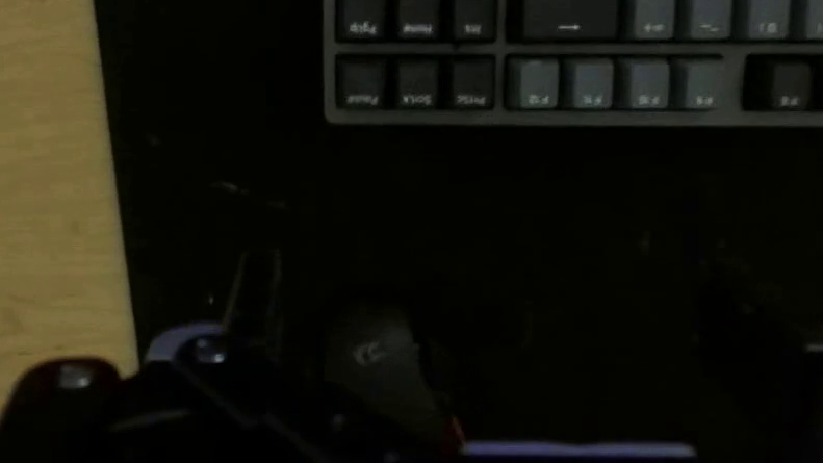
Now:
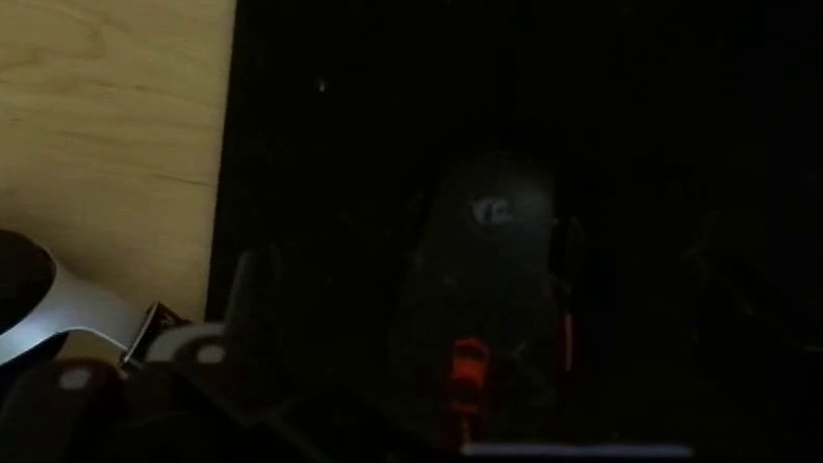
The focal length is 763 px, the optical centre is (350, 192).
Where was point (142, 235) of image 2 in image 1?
out of view
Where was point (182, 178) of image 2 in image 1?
hidden
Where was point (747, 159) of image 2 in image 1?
[532, 256]
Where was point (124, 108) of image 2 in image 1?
hidden
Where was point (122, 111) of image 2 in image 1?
hidden
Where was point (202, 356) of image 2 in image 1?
on the gripper
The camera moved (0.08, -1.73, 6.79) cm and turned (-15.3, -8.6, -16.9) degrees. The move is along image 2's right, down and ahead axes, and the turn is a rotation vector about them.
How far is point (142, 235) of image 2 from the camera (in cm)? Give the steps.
Same point in image 1: out of view, so can't triangulate
Estimated depth ≈ 33.1 cm
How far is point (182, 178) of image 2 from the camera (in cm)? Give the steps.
Same point in image 1: hidden, so can't triangulate
Estimated depth ≈ 31.0 cm
